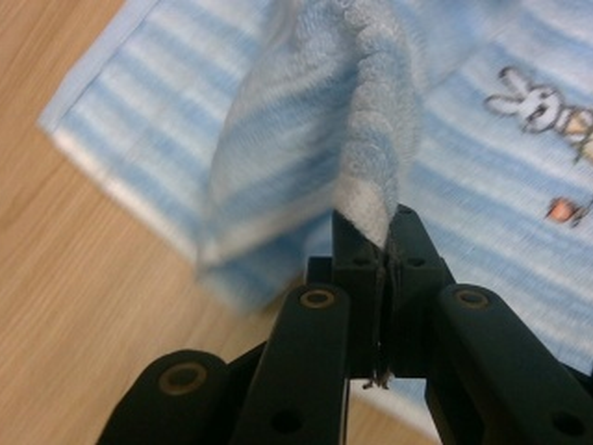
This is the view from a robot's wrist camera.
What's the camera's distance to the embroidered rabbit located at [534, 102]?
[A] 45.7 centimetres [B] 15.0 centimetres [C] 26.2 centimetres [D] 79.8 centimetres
[B] 15.0 centimetres
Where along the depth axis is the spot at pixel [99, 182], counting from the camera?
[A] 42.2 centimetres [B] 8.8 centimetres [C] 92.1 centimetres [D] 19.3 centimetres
[D] 19.3 centimetres
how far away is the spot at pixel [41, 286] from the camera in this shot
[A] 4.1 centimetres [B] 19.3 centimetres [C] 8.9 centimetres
[B] 19.3 centimetres
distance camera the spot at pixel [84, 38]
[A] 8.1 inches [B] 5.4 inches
[A] 8.1 inches
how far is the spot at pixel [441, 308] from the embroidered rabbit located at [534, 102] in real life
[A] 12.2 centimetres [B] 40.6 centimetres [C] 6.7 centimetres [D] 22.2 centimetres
[A] 12.2 centimetres
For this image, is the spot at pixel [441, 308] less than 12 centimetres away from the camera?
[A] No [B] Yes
[B] Yes
